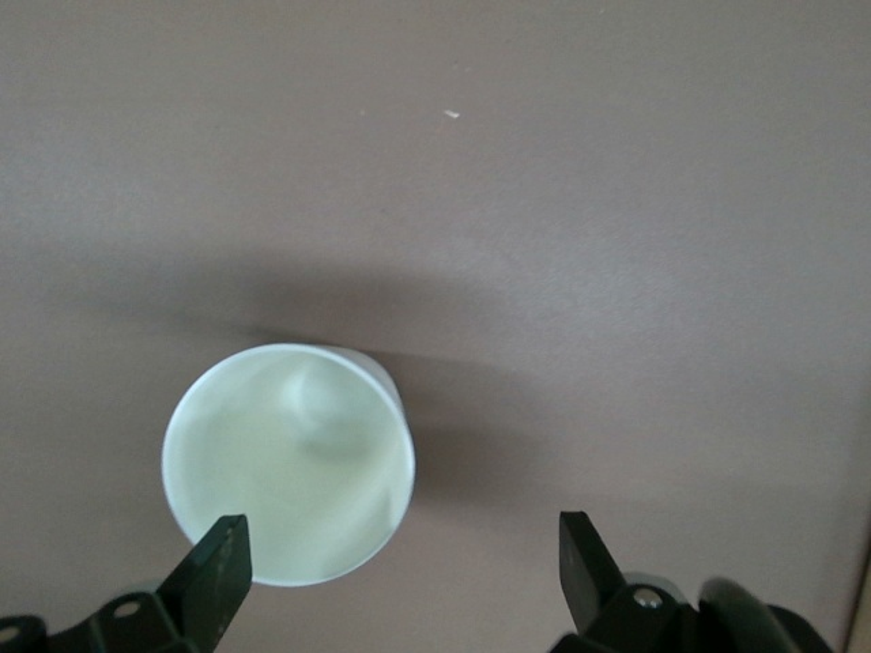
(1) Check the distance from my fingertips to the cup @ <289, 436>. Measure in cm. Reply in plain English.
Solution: Measured from the fingertips, the cup @ <289, 436> is 9.8 cm away.
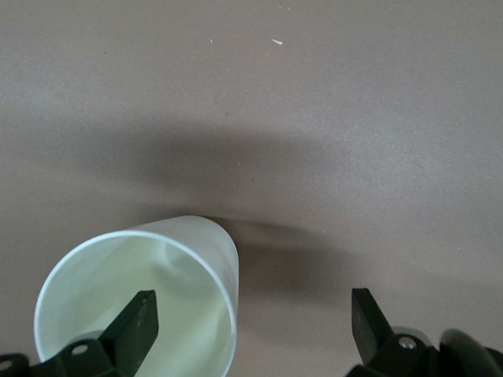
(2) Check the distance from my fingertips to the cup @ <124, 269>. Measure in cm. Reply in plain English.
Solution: Measured from the fingertips, the cup @ <124, 269> is 8.0 cm away.
